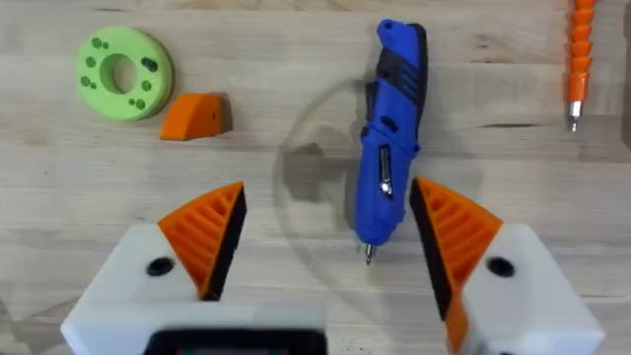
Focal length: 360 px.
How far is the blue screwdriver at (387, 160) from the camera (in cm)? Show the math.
Physical size ≈ 20.0 cm
Opposite edges: (378, 246), (403, 23)
Size in pixels = √((403 − 378)² + (246 − 23)²) = 224 px
Depth = focal length × physical size / size in pixels = 360 × 20.0 / 224 = 32.1 cm
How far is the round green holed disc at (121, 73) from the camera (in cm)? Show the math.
Physical size ≈ 9.1 cm
Opposite edges: (75, 73), (172, 73)
Size in pixels = 172 − 75 = 97 px
Depth = focal length × physical size / size in pixels = 360 × 9.1 / 97 = 33.8 cm
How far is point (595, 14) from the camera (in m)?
0.332
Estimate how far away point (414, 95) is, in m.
0.316
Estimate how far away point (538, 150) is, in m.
0.353
